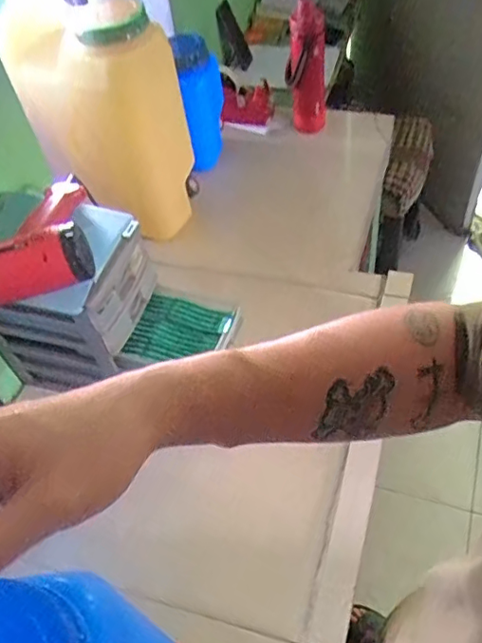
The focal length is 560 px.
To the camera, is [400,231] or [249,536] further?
[400,231]

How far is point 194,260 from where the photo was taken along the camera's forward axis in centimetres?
113.1

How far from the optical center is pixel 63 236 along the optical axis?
662 millimetres

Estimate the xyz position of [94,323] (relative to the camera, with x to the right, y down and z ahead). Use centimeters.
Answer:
(-18.9, 0.3, 73.6)

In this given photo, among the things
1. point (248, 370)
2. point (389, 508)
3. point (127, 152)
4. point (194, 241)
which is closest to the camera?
point (248, 370)

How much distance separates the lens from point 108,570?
72.9cm

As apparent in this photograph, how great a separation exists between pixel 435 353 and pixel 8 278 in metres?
0.51

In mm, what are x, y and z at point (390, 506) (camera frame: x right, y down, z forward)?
(384, 476, 1402)

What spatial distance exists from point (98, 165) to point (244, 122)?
42.6cm

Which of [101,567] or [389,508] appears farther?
[389,508]

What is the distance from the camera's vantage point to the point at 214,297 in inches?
46.17

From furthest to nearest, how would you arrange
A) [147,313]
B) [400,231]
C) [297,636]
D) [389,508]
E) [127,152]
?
[400,231] → [389,508] → [127,152] → [147,313] → [297,636]

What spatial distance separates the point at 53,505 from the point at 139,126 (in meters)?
0.88

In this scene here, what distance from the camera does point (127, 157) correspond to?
1.01 meters

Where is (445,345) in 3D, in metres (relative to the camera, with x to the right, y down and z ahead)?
(0.127, 0.015, 0.343)

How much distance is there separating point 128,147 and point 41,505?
2.860 ft

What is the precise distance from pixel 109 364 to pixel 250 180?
21.86 inches

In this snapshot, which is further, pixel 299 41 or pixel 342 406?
pixel 299 41

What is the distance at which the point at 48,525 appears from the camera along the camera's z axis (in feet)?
0.71

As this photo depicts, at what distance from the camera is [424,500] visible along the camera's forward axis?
1405mm

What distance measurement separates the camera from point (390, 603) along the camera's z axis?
4.136ft

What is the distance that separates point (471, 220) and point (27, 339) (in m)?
1.61

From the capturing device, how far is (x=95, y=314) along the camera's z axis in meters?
0.73
